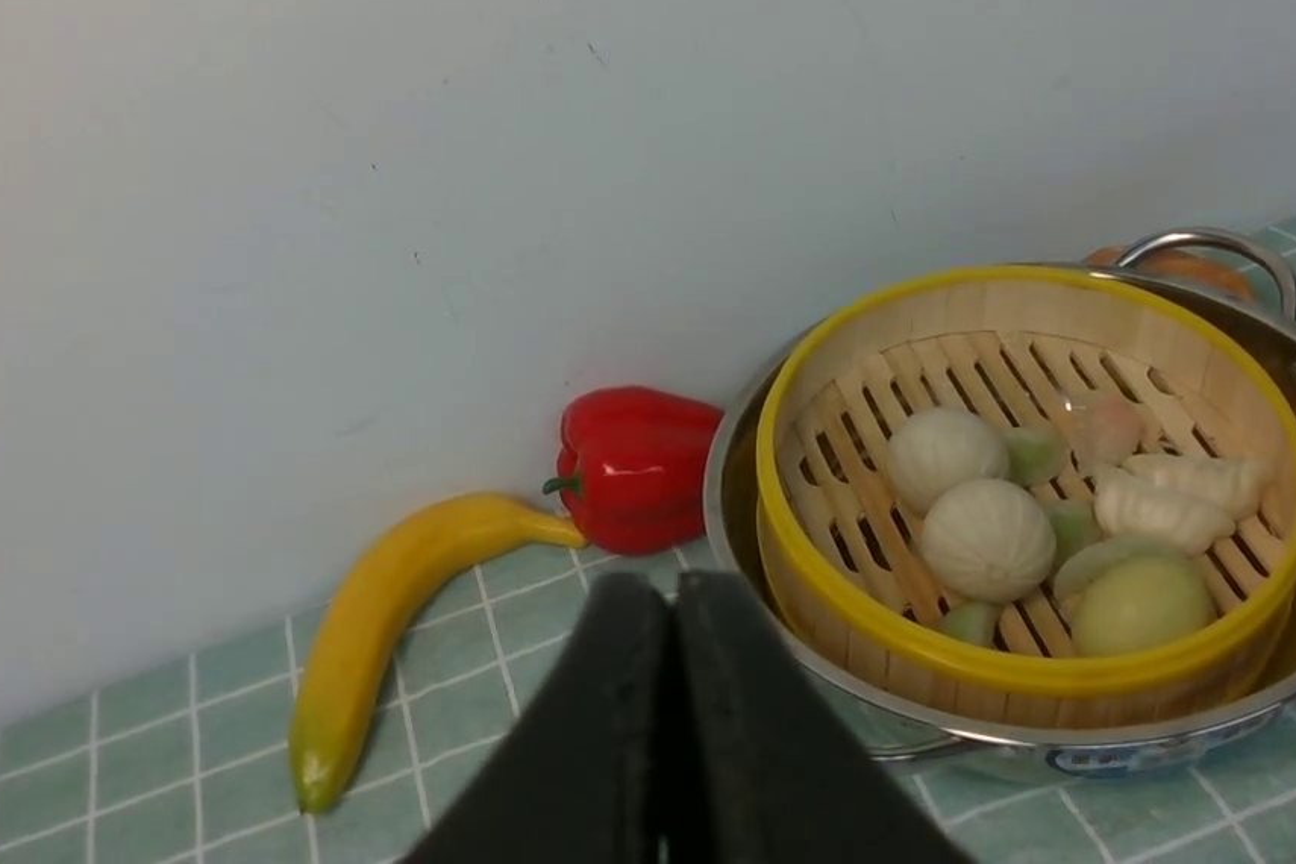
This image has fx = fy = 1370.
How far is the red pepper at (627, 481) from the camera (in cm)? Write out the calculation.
True size ≈ 7.8 cm
Edge pixels: (617, 551), (642, 386)
Size in pixels = √((642 − 617)² + (551 − 386)²) = 167 px
Depth = focal length × true size / size in pixels = 1370 × 7.8 / 167 = 64.0 cm
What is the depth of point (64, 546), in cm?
61.6
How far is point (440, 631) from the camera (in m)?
0.636
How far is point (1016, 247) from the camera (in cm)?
71.9
